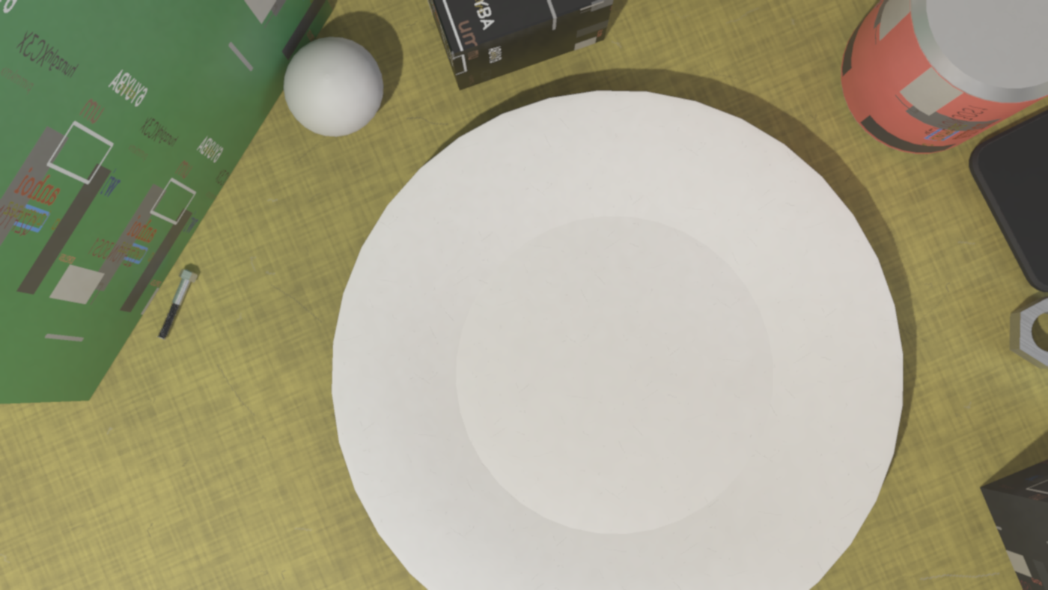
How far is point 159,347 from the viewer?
62.2 centimetres

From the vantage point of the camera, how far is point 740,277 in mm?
620

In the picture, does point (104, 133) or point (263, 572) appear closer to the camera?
point (104, 133)

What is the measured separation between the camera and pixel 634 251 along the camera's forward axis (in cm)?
62.0

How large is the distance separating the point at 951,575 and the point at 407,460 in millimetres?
228

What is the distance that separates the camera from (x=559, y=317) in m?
0.619

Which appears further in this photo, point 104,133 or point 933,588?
point 933,588

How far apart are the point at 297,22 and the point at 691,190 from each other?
0.564ft

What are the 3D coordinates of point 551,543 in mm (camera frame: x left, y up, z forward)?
(-11, -101, 610)

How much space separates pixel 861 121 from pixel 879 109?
0.029 meters

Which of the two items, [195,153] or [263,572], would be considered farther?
[263,572]

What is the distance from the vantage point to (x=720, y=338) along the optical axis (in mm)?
618

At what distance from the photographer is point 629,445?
2.020ft

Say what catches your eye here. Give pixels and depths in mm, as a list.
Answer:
- plate (617, 357): 618 mm

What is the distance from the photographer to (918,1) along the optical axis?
50.9 cm

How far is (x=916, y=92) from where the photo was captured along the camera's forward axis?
541mm

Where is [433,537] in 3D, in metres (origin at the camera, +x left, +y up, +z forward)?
(0.036, -0.097, 0.600)

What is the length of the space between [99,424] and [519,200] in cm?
19.6
